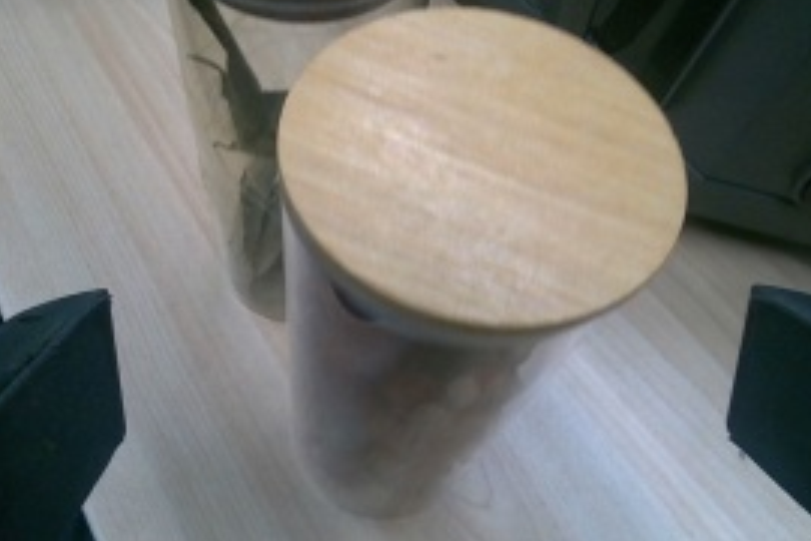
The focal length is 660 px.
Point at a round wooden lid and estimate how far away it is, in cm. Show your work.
Pixel: (482, 154)
Endpoints: (283, 171), (683, 171)
Span in the image = 683 - 283 = 400 px
Physical span ~ 6.5 cm
Depth = focal length * physical span / span in the image = 660 * 6.5 / 400 = 10.7 cm
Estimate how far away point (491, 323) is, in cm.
9.0
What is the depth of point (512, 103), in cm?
11.1
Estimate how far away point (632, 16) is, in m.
0.255
